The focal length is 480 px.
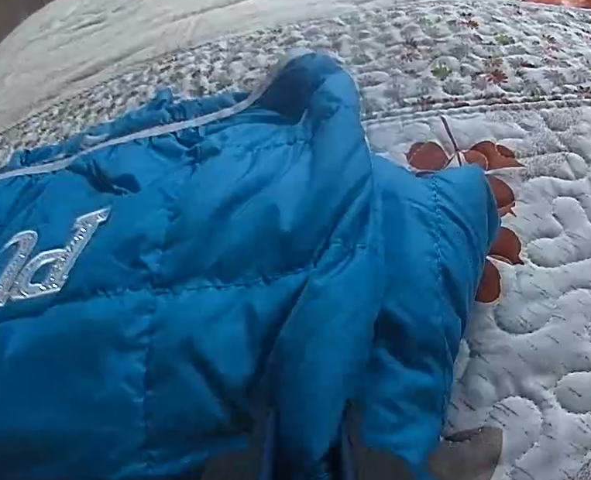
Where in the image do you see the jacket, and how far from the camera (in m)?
[73,355], 0.135 m

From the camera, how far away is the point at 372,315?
12.7 centimetres

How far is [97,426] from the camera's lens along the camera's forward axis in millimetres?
124

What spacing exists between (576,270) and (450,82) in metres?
0.145

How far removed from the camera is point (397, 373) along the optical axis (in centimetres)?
12.8

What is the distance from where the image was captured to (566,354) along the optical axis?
15.5 cm

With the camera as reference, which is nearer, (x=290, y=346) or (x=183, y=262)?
(x=290, y=346)

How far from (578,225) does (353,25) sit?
239 mm

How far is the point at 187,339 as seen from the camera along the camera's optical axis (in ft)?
0.423

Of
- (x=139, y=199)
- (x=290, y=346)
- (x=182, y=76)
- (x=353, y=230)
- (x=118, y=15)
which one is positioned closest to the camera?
(x=290, y=346)

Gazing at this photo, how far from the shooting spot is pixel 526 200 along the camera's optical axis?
20.3 centimetres

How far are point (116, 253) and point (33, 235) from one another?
0.224 ft

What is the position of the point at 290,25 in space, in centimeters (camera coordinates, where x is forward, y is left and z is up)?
(37.8, 0.5, 18.4)

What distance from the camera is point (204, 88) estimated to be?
0.344 m

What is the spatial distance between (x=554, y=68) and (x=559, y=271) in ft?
0.502

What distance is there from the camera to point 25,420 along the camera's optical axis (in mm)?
126

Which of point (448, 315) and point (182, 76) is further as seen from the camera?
point (182, 76)

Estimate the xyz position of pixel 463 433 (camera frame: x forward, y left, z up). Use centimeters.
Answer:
(15.1, -6.0, -6.8)
